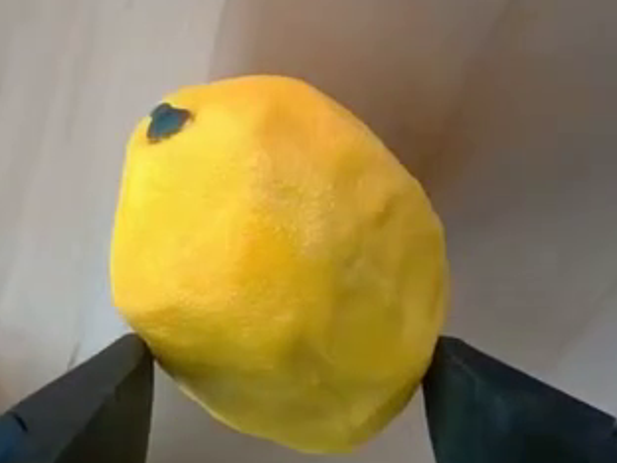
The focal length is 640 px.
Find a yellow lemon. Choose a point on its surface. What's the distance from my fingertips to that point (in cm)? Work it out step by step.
Where the fingertips would meet: pixel (275, 370), depth ≈ 11.0 cm
Yellow lemon: pixel (279, 262), depth ≈ 8.7 cm
Ahead = object depth - fingertip depth = 8.7 - 11.0 = -2.3 cm
Right of the fingertips ≈ -0.1 cm
Down from the fingertips ≈ -1.8 cm
Total distance = √(ahead² + right² + down²) = √((-2.3)² + (-0.1)² + (-1.8)²) = 2.9 cm
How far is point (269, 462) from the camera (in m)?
0.206
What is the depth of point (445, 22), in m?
0.114
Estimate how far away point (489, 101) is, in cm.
12.0
